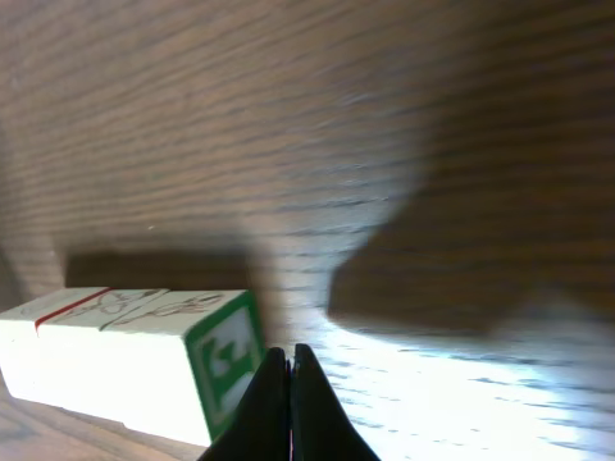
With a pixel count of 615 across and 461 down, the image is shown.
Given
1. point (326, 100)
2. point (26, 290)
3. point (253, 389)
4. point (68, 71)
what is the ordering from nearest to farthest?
point (253, 389) < point (326, 100) < point (68, 71) < point (26, 290)

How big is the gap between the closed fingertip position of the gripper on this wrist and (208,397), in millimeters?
18

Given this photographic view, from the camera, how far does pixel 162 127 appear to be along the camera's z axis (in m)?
0.12

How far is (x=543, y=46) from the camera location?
2.95 inches

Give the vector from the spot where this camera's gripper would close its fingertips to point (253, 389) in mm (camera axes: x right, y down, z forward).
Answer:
(-3, -7, -23)

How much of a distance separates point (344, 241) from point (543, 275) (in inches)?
1.64

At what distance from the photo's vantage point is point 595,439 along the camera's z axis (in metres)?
0.09

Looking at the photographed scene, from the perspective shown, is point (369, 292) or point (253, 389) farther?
point (369, 292)

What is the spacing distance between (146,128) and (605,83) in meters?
0.11

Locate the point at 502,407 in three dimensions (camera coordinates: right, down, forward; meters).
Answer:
(0.043, 0.039, 0.095)

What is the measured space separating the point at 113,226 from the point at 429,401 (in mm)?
109

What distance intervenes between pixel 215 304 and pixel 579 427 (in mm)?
85

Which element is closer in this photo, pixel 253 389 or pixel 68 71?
pixel 253 389

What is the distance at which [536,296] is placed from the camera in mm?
86

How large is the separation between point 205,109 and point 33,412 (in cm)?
18.4

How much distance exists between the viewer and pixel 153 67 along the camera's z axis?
112mm

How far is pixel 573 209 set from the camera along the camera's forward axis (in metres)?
0.08

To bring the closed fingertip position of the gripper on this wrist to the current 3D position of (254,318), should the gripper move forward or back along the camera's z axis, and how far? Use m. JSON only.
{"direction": "forward", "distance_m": 0.020}

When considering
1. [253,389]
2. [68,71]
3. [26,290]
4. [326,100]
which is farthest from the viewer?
[26,290]

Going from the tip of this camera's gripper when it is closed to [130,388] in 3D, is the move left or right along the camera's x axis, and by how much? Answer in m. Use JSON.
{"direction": "left", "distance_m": 0.039}

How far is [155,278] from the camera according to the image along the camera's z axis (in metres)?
0.13

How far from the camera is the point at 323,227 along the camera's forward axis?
0.335 feet

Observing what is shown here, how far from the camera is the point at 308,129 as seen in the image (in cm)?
9.8

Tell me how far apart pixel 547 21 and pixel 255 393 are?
8.1 centimetres

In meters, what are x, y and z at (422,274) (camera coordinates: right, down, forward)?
(0.025, 0.010, 0.095)

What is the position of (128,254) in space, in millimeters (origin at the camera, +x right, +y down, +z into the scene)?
(-60, 8, 136)
